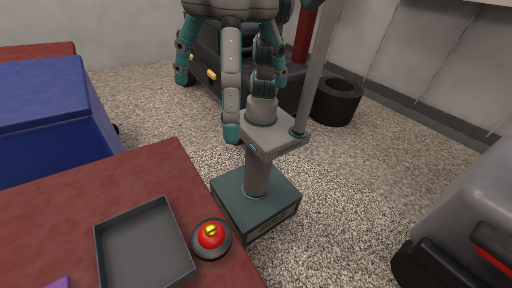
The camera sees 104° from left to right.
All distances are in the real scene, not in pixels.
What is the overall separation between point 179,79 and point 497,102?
3318 mm

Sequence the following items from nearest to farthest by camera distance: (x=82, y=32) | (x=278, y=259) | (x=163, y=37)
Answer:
(x=278, y=259), (x=82, y=32), (x=163, y=37)

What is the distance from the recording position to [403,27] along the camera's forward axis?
2.637m

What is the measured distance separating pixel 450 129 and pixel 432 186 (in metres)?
1.116

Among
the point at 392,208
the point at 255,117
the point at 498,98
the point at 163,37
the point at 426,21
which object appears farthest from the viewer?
the point at 163,37

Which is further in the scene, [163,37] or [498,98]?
[163,37]

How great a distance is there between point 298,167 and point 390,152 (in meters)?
1.141

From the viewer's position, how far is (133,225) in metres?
0.621

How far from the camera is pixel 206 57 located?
2.194 m

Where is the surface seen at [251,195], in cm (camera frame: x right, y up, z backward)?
(-3.0, -34.6, -135.7)

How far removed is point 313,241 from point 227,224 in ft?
3.600

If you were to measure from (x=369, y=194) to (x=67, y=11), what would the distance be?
14.257 feet

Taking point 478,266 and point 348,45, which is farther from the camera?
point 348,45

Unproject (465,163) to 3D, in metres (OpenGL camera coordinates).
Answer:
(2.322, -0.216, -2.241)

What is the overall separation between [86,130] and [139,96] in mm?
2134

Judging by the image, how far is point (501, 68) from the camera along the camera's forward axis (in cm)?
208.7

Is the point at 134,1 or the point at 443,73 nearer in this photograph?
the point at 443,73

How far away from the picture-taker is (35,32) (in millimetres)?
2700

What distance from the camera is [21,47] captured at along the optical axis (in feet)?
4.772

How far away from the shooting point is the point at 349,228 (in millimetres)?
1572

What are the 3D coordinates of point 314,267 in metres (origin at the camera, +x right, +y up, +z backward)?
(0.390, -0.823, -1.348)

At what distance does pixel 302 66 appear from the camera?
204.0cm

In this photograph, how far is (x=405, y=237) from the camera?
1550mm
